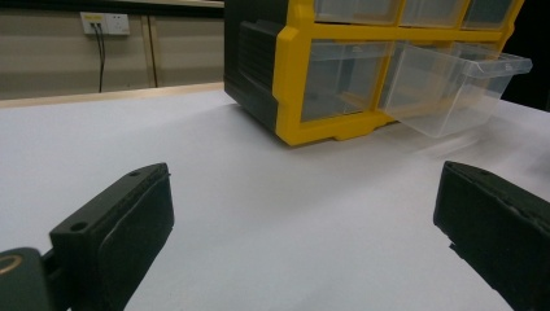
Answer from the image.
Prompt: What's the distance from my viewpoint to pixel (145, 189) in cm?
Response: 7.4

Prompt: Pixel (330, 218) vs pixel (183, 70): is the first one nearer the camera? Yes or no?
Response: yes

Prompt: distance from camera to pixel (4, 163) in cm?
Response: 23.0

